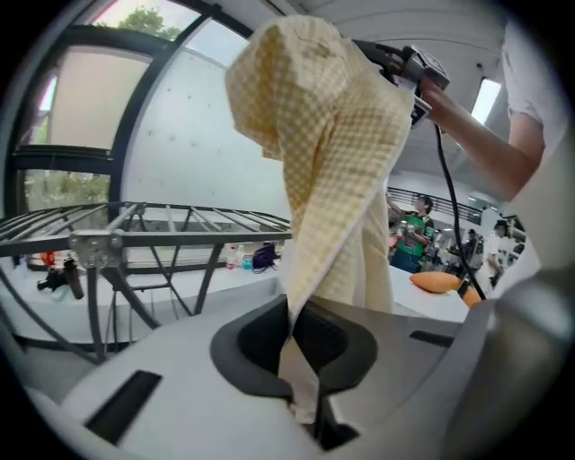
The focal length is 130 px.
| the spot at pixel (x=199, y=126) depth from viewpoint | 67.8 cm. |
| the spot at pixel (x=256, y=283) depth from viewpoint | 98.2 cm. |
| the spot at pixel (x=183, y=196) depth from viewpoint | 76.1 cm. |
| the spot at pixel (x=235, y=173) depth from viewpoint | 98.7 cm. |
| the spot at pixel (x=224, y=259) depth from viewpoint | 105.6 cm. |
| the spot at pixel (x=169, y=187) depth from viewpoint | 67.8 cm. |
| the spot at pixel (x=281, y=277) depth estimate | 111.2 cm. |
| dist the spot at pixel (x=256, y=283) to the spot at pixel (x=235, y=173) | 87.4 cm. |
